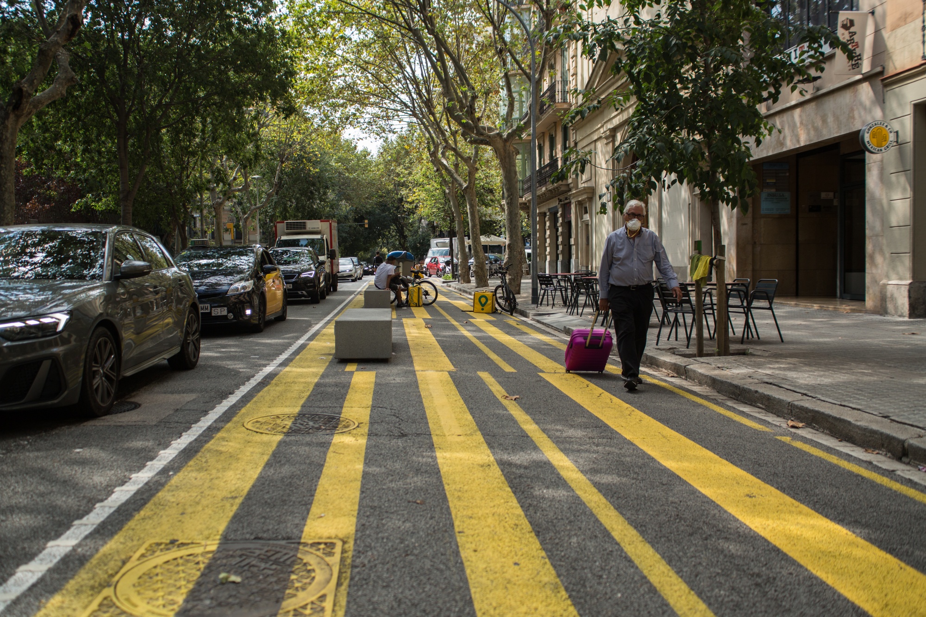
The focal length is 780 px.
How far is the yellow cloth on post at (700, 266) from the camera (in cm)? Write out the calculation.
Endpoints: (697, 253), (697, 280)
Actual size ≈ 31.7 cm
Size in pixels = 280 - 253 = 27 px
Depth = focal length × actual size / size in pixels = 780 × 31.7 / 27 = 915.8 cm
